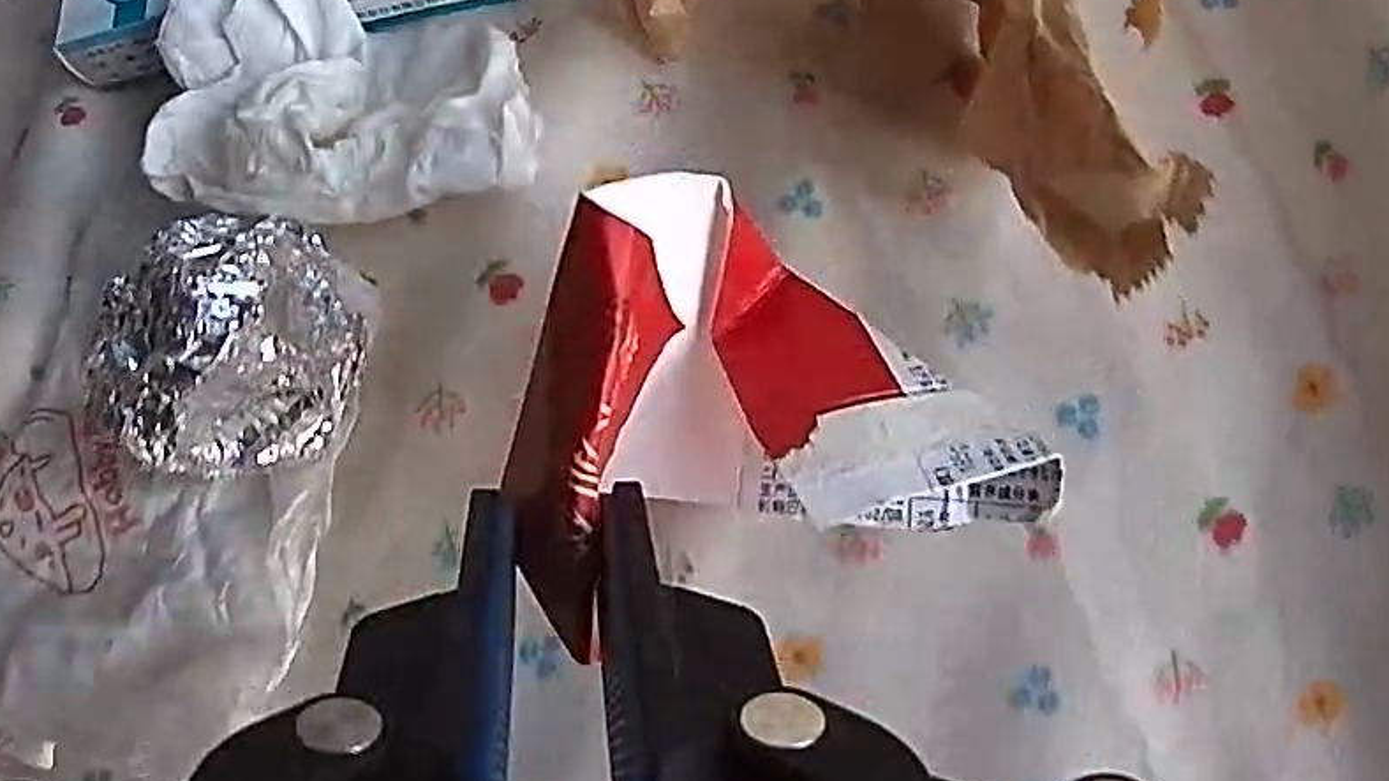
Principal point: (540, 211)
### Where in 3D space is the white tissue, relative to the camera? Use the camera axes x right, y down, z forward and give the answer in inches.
(-1.5, -1.1, 7.8)

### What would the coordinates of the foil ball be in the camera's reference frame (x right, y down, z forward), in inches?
(-1.9, 0.6, 6.2)

